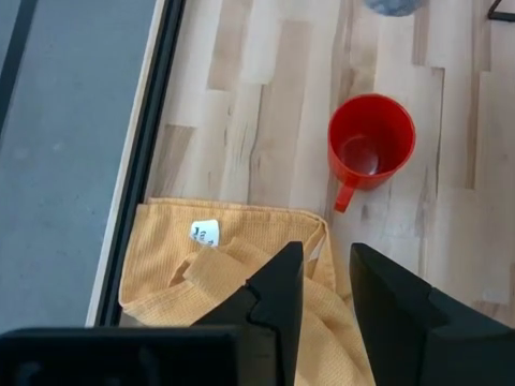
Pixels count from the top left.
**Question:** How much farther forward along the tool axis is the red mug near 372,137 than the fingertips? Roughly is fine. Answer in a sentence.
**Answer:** The axial distance from the jaws to the red mug near 372,137 is 0.32 m.

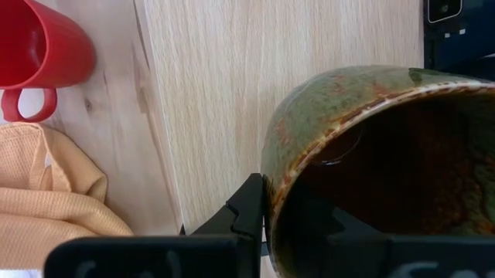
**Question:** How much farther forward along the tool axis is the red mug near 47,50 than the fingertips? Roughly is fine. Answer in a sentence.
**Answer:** The axial distance from the jaws to the red mug near 47,50 is 0.13 m.

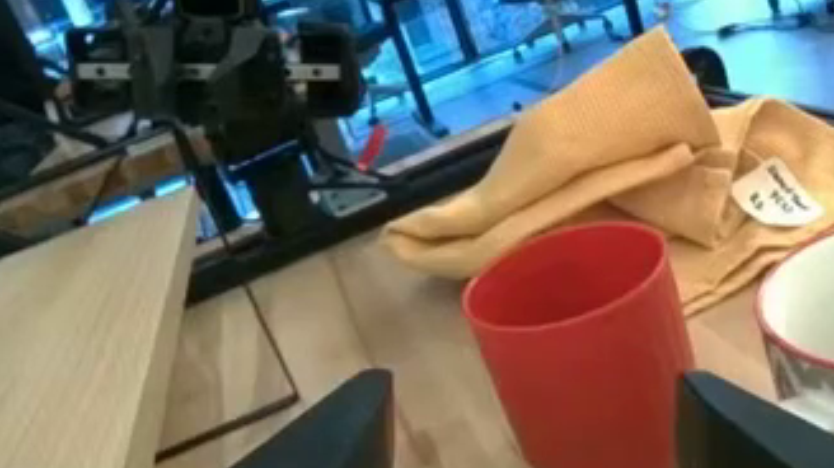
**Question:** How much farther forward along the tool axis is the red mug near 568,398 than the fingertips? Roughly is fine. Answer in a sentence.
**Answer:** The axial distance from the jaws to the red mug near 568,398 is 0.18 m.

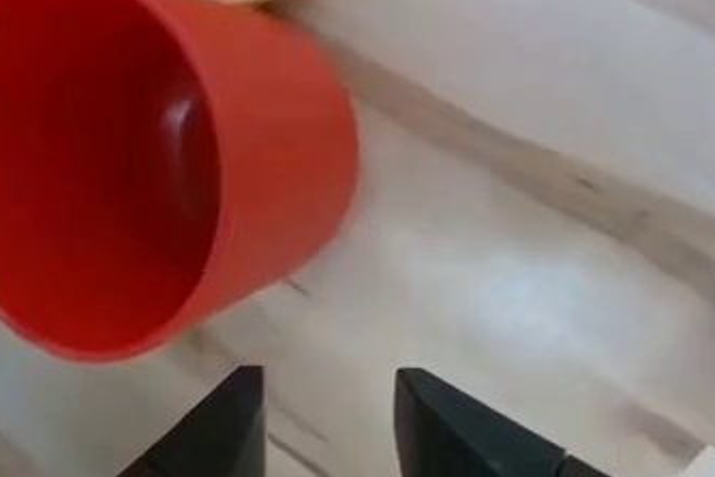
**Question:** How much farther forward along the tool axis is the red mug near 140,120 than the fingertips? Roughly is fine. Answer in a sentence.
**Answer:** The axial distance from the jaws to the red mug near 140,120 is 0.13 m.

